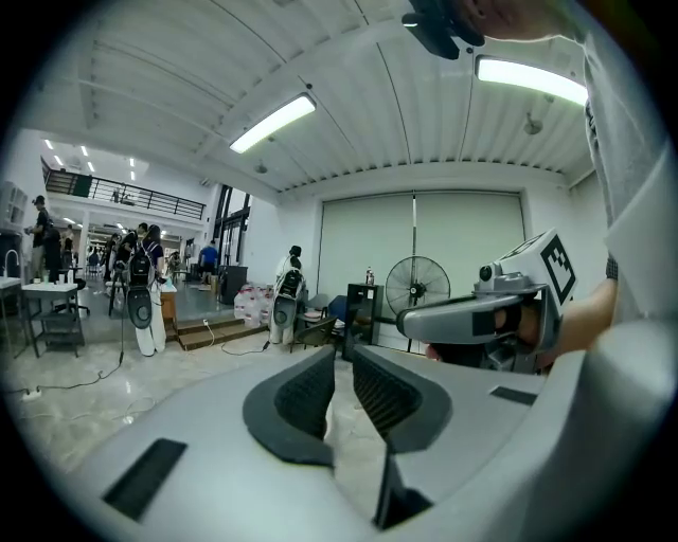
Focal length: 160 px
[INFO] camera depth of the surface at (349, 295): 6 feet
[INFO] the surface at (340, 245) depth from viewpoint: 9 feet
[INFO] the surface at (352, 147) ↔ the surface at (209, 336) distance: 11 feet
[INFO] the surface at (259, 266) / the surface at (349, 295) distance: 9 feet
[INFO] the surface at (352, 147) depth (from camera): 6 feet
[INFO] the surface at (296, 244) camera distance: 10 feet
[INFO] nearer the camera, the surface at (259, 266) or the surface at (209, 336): the surface at (209, 336)
